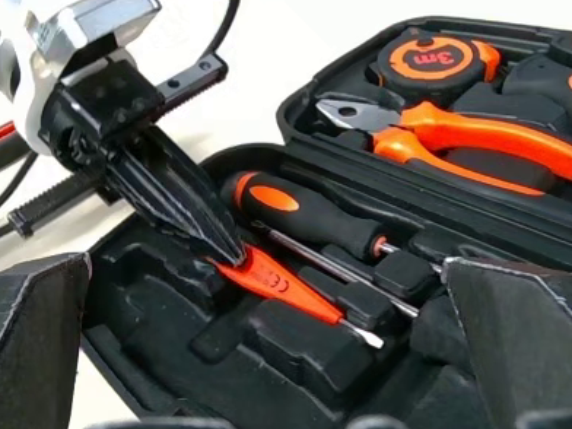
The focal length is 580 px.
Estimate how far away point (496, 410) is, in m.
0.087
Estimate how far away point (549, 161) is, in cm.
24.8
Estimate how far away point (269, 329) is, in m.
0.230
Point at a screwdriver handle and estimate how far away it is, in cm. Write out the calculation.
Location: (273, 200)
Opposite edges: (298, 240), (319, 193)
Apparent size = sqrt((319 - 298)^2 + (240 - 193)^2) = 51 px
True size ≈ 2.4 cm
Distance from the camera = focal length * true size / apparent size = 580 * 2.4 / 51 = 27.3 cm
